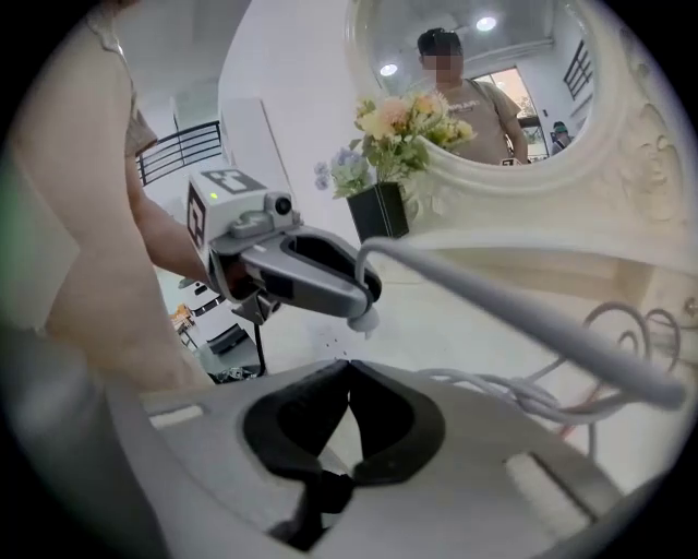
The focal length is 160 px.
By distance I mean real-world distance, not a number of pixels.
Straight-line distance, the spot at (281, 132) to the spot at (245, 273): 981 millimetres.
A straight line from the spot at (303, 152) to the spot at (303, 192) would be 218 millimetres long.
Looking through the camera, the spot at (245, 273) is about 138 millimetres away.
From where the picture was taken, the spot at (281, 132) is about 675 millimetres away.
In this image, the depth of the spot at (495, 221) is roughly 246 millimetres.
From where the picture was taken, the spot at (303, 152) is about 623 millimetres away.
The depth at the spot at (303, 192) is 808 millimetres.
